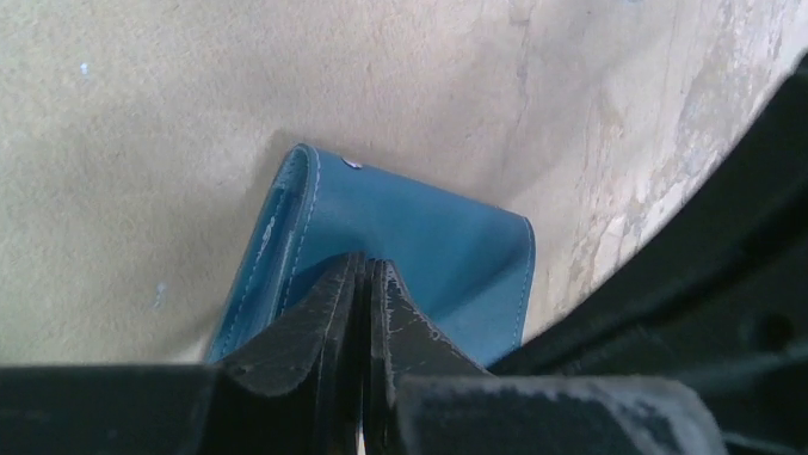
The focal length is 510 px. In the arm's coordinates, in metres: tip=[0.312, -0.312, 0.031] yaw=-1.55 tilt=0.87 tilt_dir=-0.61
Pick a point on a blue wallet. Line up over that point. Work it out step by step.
Blue wallet: at (341, 208)
Where the gripper would land: (329, 248)
Offset right in the image ≈ -0.004 m
Offset up in the image ≈ 0.016 m
Image right, in the arm's axes = (cos(yaw), sin(yaw)) = (cos(-1.55), sin(-1.55)) = (0.021, -1.000)
Image up, in the arm's axes = (-sin(yaw), cos(yaw)) = (1.000, 0.021)
Move = offset right × image right + offset up × image up = -0.004 × (0.021, -1.000) + 0.016 × (1.000, 0.021) = (0.016, 0.004) m
New position = tip + move = (0.312, -0.312) + (0.016, 0.004) = (0.328, -0.308) m
Distance to move = √(0.016² + 0.004²) = 0.016 m
Lined up already (within 0.02 m)? 0.016 < 0.02, so yes
